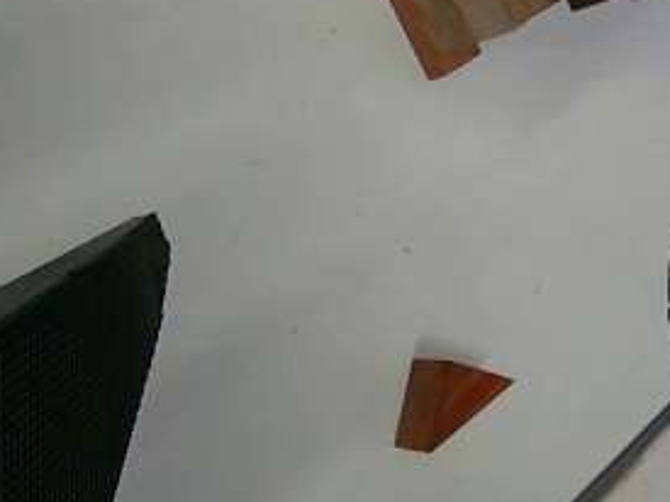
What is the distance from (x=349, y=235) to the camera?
1.493 feet

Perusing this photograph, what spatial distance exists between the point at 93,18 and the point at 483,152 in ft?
0.69

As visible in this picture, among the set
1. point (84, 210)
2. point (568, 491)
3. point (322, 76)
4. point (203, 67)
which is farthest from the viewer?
point (568, 491)

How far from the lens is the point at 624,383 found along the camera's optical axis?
549 mm

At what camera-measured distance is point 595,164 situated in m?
0.55

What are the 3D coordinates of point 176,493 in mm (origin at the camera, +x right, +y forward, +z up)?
(-62, 408, -96)

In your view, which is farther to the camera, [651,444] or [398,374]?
[651,444]

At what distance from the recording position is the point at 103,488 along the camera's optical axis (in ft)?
0.45

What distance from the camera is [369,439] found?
45.6 cm

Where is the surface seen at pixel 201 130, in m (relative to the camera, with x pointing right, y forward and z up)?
(-0.057, 0.418, 0.053)

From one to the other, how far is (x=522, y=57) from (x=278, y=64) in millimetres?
154

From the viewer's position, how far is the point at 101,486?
13.5cm

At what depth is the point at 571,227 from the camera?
1.742 feet

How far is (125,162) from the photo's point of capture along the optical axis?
0.40 meters

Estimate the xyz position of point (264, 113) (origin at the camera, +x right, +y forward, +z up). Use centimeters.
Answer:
(-3.1, 43.4, 6.3)

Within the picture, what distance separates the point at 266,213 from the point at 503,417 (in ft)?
0.55

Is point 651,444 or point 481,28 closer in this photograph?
point 481,28

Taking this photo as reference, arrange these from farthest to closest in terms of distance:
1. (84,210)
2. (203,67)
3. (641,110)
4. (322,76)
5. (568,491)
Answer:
(641,110) → (568,491) → (322,76) → (203,67) → (84,210)

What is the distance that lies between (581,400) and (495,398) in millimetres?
62

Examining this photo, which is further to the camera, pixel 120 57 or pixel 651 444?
pixel 651 444

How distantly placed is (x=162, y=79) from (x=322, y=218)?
97 mm

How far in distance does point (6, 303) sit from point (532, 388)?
427 mm

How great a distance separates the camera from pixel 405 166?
47.4 centimetres
